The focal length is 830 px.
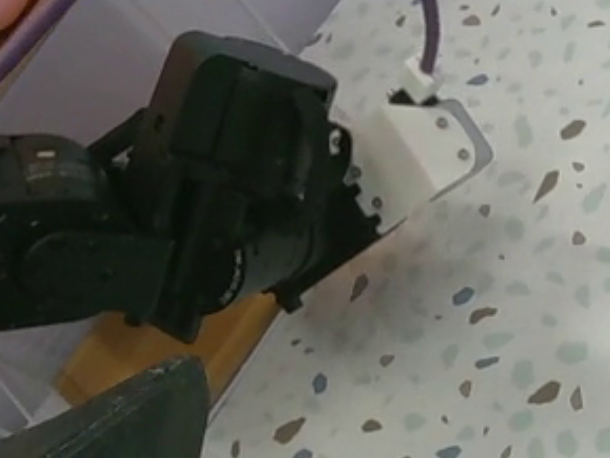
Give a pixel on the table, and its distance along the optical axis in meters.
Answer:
(442,376), 0.494 meters

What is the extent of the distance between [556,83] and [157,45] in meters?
0.356

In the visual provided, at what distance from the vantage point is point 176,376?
139mm

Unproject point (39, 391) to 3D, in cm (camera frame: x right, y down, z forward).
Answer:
(-22.1, 13.8, 73.7)

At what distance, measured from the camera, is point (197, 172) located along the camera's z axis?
364 millimetres

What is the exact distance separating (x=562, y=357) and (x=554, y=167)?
0.458 ft

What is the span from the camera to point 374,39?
2.449 ft

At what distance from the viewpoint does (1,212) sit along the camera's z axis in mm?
331

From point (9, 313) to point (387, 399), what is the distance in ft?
0.804

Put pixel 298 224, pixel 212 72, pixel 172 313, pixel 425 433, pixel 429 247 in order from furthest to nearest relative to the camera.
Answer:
pixel 429 247, pixel 425 433, pixel 298 224, pixel 172 313, pixel 212 72

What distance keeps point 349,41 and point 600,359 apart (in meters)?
0.433

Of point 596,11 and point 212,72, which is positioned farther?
point 596,11

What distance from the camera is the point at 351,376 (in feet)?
1.777

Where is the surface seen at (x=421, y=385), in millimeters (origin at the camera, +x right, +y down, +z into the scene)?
(71, 96, 501)

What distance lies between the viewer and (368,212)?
1.504 feet

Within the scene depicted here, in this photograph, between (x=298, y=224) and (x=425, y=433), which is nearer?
(x=298, y=224)

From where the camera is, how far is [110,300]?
0.358 meters

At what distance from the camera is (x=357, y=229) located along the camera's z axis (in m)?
0.461
